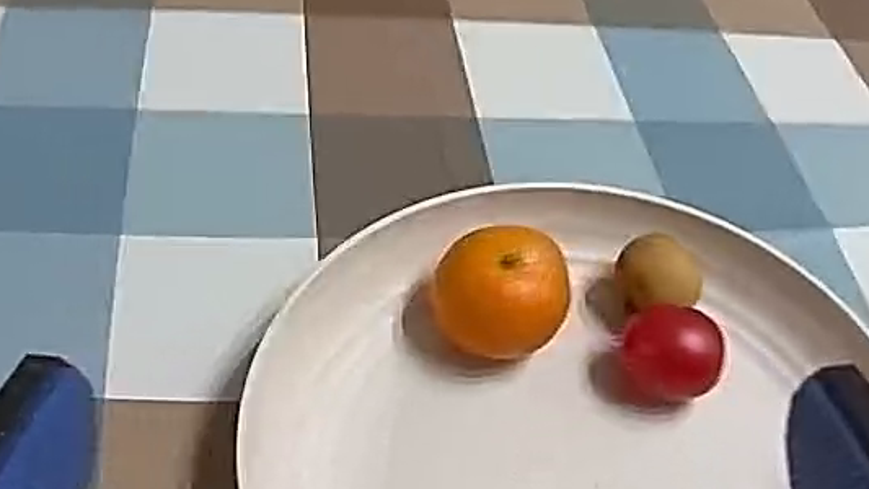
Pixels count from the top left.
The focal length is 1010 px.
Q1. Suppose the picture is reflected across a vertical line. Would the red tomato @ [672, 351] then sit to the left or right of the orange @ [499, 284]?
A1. left

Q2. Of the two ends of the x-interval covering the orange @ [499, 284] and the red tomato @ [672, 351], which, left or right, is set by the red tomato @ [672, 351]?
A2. right

